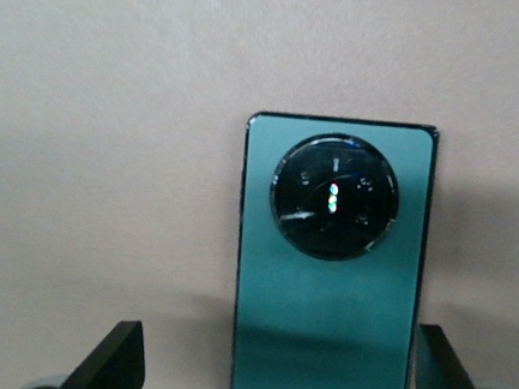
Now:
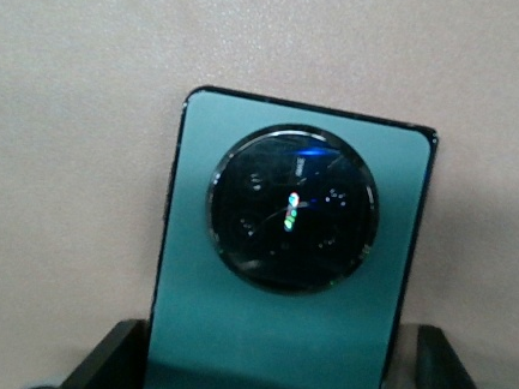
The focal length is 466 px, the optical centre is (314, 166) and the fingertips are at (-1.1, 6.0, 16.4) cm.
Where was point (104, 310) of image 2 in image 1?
[200, 285]
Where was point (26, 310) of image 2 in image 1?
[143, 290]
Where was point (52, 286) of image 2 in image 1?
[160, 270]
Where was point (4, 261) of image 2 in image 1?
[124, 255]
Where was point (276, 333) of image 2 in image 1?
[329, 289]
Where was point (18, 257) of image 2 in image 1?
[134, 251]
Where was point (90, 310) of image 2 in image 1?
[189, 286]
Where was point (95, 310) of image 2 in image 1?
[193, 286]
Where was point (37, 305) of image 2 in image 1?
[150, 286]
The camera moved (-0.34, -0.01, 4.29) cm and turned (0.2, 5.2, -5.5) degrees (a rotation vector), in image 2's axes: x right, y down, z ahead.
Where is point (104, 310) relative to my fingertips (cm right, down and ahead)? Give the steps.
Same point in image 1: (200, 285)
Lens distortion: small
With the camera's turn undone = (200, 285) rotated by (-0.2, -5.2, 5.5) degrees = (143, 276)
Shift in x = 143 - 104 = 39 px
Pixels from centre = 143 - 314 = -171 px
Depth = (focal length * move right - pixels from centre * move ahead) / shift = (466 * (-0.34) - (-171) * 4.29) / 39 = (-158.44 - (-733.59)) / 39 = 575.15 / 39 = 14.7 cm
Right of the camera = (x - centre x) * depth / focal length = (104 - 314) * 14.7 / 466 = -6.6 cm
Down from the camera = (y - centre y) * depth / focal length = (310 - 166) * 14.7 / 466 = 4.5 cm
From the fingertips = (right, down, depth) - fingertips = (-6.6, 4.5, 14.7) - (-1.1, 6.0, 16.4) = (-5.5, -1.5, -1.7) cm
Would the fingertips close on that exact spot? no
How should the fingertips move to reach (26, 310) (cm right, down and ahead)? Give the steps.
Same point in image 1: (143, 290)
Lens distortion: small
With the camera's turn undone = (143, 290) rotated by (-0.2, -5.2, 5.5) degrees = (81, 277)
Shift in x = 81 - 26 = 55 px
Pixels from centre = 81 - 314 = -233 px
Depth = (focal length * move right - pixels from centre * move ahead) / shift = (466 * (-0.34) - (-233) * 4.29) / 55 = (-158.44 - (-999.57)) / 55 = 841.13 / 55 = 15.3 cm
Right of the camera: about -9.6 cm
Down from the camera: about 4.8 cm
From the fingertips = (right, down, depth) - fingertips = (-9.6, 4.8, 15.3) - (-1.1, 6.0, 16.4) = (-8.5, -1.2, -1.1) cm
Would the fingertips close on that exact spot? no
